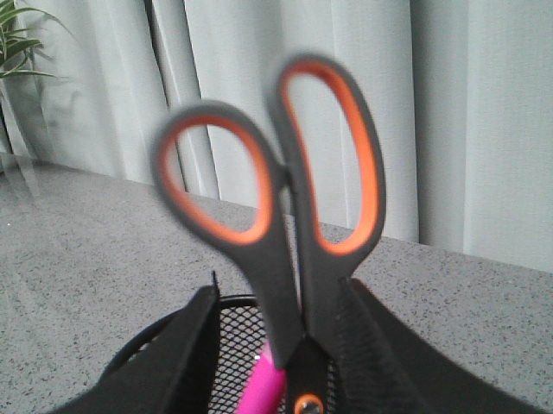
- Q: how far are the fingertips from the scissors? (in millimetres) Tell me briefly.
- I estimate 18 millimetres.
